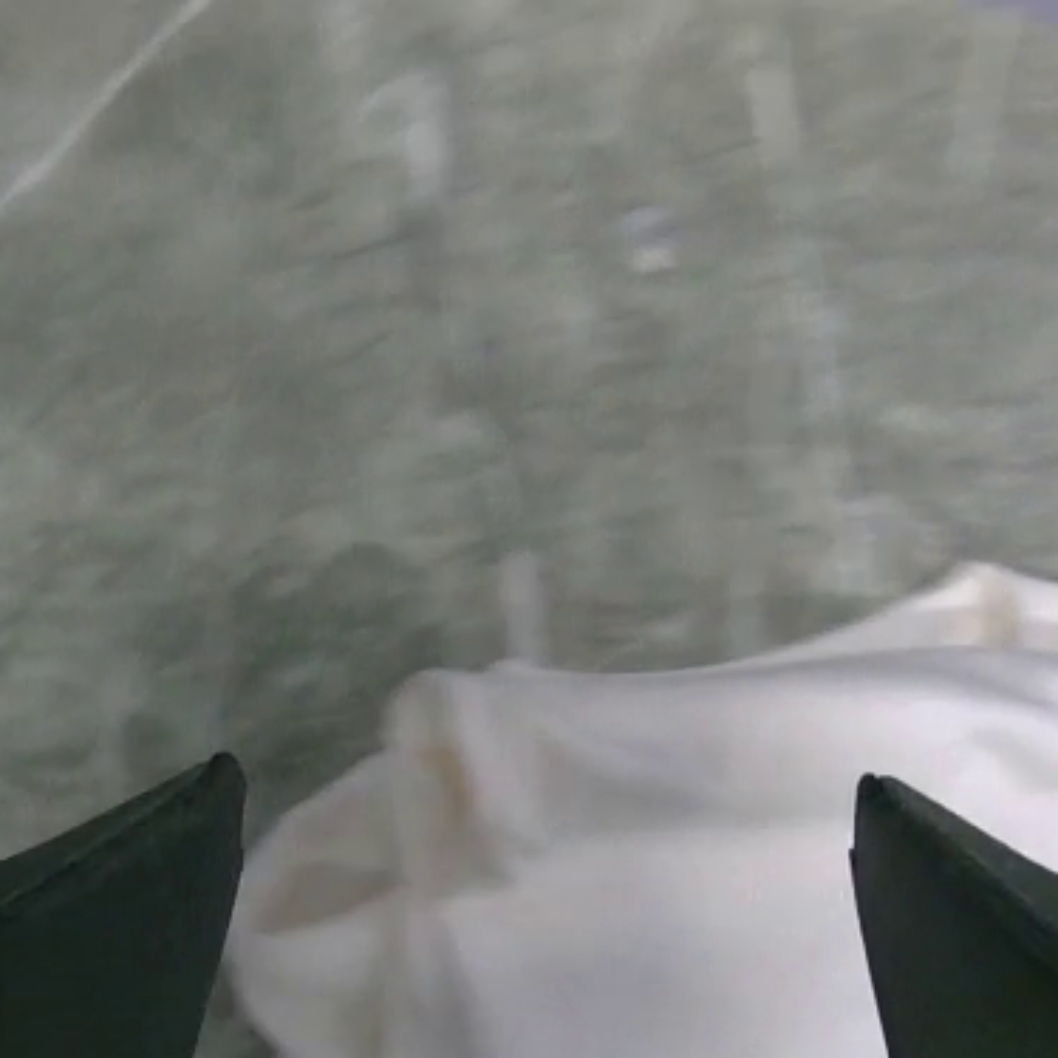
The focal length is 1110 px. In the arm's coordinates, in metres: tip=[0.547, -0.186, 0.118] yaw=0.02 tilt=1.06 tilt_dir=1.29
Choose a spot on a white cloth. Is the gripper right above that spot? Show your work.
White cloth: at (547, 954)
Going straight down, the gripper lands at: (349, 785)
Gap right in the image ≈ 0.047 m
Gap up in the image ≈ -0.038 m
Image right, in the arm's axes = (cos(yaw), sin(yaw)) = (cos(0.02), sin(0.02)) = (1.000, 0.020)
Image up, in the arm's axes = (-sin(yaw), cos(yaw)) = (-0.020, 1.000)
Move = gap right × image right + gap up × image up = 0.047 × (1.000, 0.020) + (-0.038) × (-0.020, 1.000) = (0.048, -0.037) m
New position = tip + move = (0.547, -0.186) + (0.048, -0.037) = (0.595, -0.223) m
Length of the move = √(0.048² + (-0.037)²) = 0.061 m
Lined up (within 0.02 m)? 0.061 ≥ 0.02, so no
